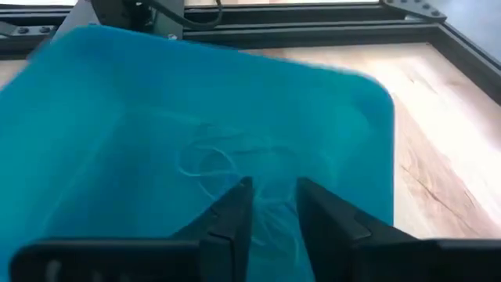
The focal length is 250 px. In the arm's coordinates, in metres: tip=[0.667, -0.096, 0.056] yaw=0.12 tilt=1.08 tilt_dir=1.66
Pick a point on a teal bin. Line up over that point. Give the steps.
Teal bin: pixel (146, 117)
Going straight down, the gripper lands at: (263, 236)
Offset right in the picture: about -0.090 m
Offset up in the picture: about 0.086 m
Picture right, in the arm's axes = (cos(yaw), sin(yaw)) = (cos(0.12), sin(0.12)) = (0.993, 0.120)
Picture up, in the arm's axes = (-sin(yaw), cos(yaw)) = (-0.120, 0.993)
Move = offset right * picture right + offset up * picture up = -0.090 * (0.993, 0.120) + 0.086 * (-0.120, 0.993) = (-0.100, 0.075) m
New position = tip + move = (0.667, -0.096) + (-0.100, 0.075) = (0.567, -0.021) m
Length of the move = sqrt((-0.100)^2 + 0.075^2) = 0.125 m
Lined up before moving (within 0.02 m)? 0.125 >= 0.02, so no
